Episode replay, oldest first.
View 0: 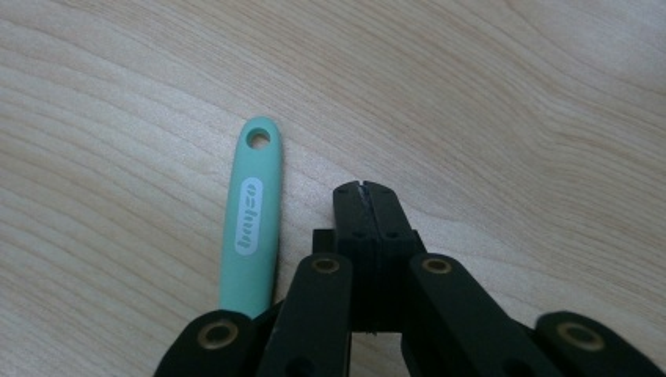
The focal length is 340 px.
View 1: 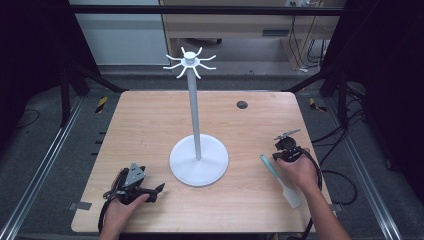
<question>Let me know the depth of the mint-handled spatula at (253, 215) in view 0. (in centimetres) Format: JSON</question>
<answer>{"answer_cm": 10.7}</answer>
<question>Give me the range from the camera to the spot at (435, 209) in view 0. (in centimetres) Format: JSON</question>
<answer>{"answer_cm": 11.8}</answer>
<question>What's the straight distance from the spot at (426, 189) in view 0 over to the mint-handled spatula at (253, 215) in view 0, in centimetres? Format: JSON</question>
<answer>{"answer_cm": 6.0}</answer>
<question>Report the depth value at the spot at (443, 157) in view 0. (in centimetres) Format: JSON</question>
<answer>{"answer_cm": 12.2}</answer>
